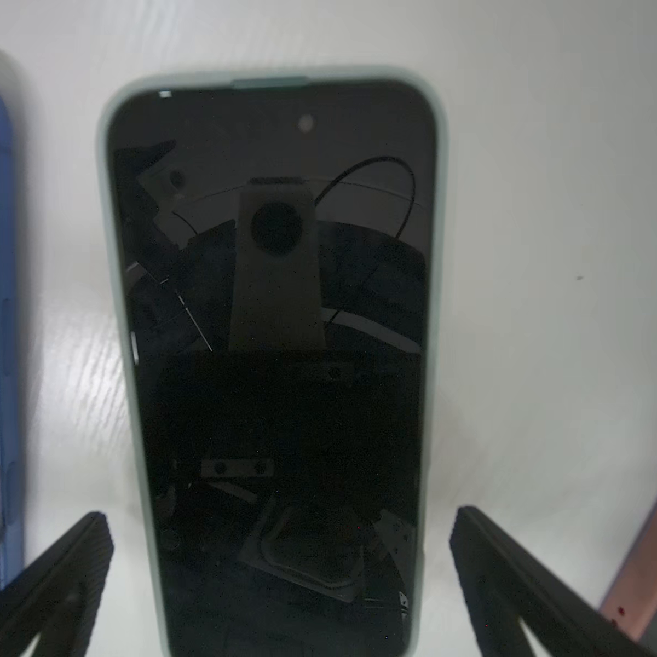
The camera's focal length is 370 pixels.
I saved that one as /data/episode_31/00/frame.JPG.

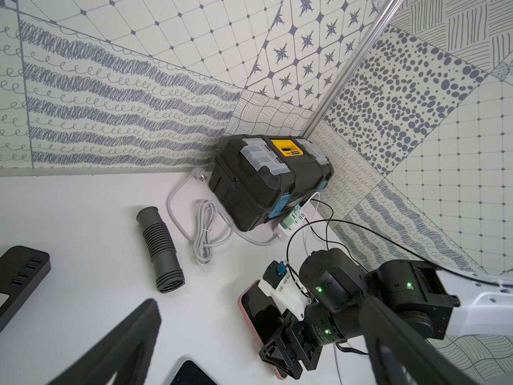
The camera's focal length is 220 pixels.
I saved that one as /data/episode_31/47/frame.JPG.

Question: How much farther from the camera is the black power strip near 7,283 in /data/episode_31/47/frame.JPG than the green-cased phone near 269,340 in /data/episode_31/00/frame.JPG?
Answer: 19.4cm.

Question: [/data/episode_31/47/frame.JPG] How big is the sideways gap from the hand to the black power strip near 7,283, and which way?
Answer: Left: 33.3cm.

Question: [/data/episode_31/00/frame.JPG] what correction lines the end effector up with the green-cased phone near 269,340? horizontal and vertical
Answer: Left: 0.3cm, up: 4.4cm.

